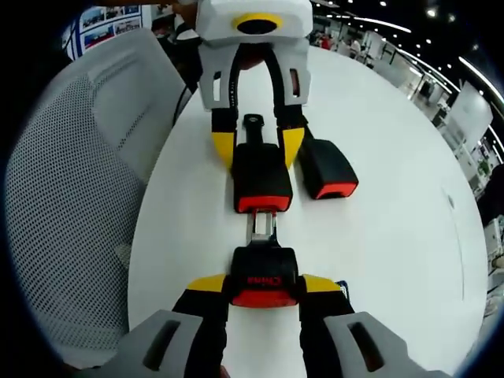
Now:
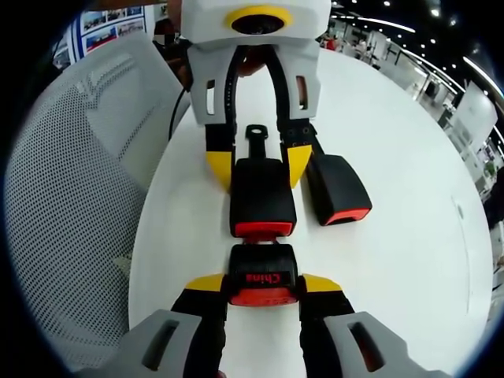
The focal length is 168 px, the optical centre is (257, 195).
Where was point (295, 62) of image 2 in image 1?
[288, 57]
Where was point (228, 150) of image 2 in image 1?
[231, 132]
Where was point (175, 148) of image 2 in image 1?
[178, 135]
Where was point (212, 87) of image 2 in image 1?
[218, 77]
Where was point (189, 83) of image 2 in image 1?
[199, 74]
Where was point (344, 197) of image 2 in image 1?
[332, 172]
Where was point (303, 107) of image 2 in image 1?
[296, 95]
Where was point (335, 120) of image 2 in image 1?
[325, 112]
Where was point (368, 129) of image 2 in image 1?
[358, 120]
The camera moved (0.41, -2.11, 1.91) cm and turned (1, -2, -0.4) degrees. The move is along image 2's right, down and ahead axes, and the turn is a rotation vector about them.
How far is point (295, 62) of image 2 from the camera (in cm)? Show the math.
Match in image 1: (288, 57)
Lens distortion: too large to triangulate
Depth ~ 9.6 cm
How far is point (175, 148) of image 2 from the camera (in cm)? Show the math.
Match in image 1: (178, 135)
Lens distortion: too large to triangulate
Depth ~ 20.4 cm
